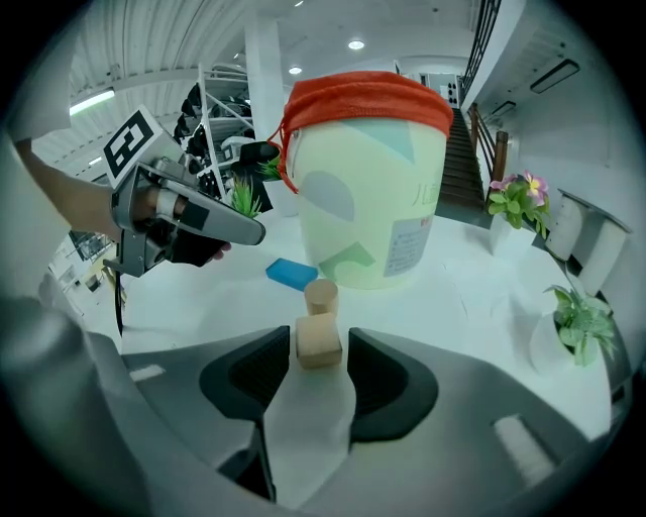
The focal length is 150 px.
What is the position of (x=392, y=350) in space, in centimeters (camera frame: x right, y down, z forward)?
(3.7, 5.0, 6.8)

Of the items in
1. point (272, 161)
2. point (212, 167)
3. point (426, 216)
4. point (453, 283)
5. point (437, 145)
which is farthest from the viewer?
point (212, 167)

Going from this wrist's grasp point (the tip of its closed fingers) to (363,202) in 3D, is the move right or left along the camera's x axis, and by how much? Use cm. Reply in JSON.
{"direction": "right", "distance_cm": 4.0}

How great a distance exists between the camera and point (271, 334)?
3.61 inches

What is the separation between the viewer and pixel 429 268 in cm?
18.2

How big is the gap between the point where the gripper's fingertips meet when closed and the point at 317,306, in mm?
17

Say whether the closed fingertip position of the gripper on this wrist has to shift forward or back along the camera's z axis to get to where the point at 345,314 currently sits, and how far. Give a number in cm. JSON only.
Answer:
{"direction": "forward", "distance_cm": 3.7}

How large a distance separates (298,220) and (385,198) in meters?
0.28

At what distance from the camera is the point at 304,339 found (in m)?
0.10

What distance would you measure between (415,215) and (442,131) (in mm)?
75

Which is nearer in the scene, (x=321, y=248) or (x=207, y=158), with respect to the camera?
(x=321, y=248)

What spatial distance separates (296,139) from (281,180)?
0.23m

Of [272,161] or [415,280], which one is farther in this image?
[272,161]

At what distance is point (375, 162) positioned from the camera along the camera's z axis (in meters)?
0.10

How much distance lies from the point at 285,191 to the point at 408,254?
1.003ft

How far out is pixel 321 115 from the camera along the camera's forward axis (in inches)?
3.39

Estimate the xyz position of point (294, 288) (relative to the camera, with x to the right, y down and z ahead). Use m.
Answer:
(-0.032, 0.040, 0.175)

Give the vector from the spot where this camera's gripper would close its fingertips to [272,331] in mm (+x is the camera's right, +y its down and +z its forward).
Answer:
(-27, 0, -11)

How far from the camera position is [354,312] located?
0.473 feet

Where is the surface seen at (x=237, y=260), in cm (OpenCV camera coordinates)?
(-14.2, 0.9, 24.1)

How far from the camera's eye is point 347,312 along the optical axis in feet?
0.48

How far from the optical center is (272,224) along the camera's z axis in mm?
358

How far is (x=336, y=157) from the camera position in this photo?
0.335ft

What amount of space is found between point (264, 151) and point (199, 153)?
2.207ft

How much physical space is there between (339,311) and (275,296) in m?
0.08

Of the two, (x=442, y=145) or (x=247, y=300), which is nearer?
(x=442, y=145)

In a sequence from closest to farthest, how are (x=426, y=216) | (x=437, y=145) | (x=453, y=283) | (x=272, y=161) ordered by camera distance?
(x=437, y=145) < (x=426, y=216) < (x=453, y=283) < (x=272, y=161)
